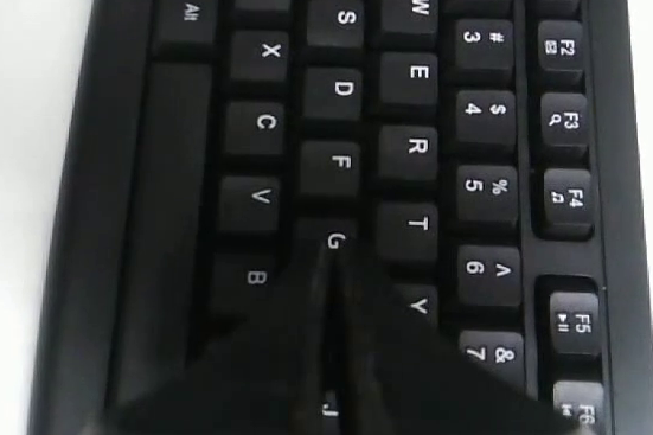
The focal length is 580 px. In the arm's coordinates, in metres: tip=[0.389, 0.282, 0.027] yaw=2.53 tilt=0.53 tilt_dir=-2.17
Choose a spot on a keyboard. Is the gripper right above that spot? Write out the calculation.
Keyboard: pixel (338, 20)
Spot straight below the gripper: (331, 305)
Gap right in the picture ≈ 0.001 m
Gap up in the picture ≈ 0.072 m
Picture right, in the arm's axes = (cos(yaw), sin(yaw)) = (cos(2.53), sin(2.53)) = (-0.819, 0.574)
Picture up, in the arm's axes = (-sin(yaw), cos(yaw)) = (-0.574, -0.819)
Move = gap right × picture right + gap up × picture up = 0.001 × (-0.819, 0.574) + 0.072 × (-0.574, -0.819) = (-0.042, -0.058) m
Goal = tip + move = (0.389, 0.282) + (-0.042, -0.058) = (0.347, 0.224) m
Distance to move = √((-0.042)² + (-0.058)²) = 0.072 m
Lined up (within 0.02 m)? 0.072 ≥ 0.02, so no
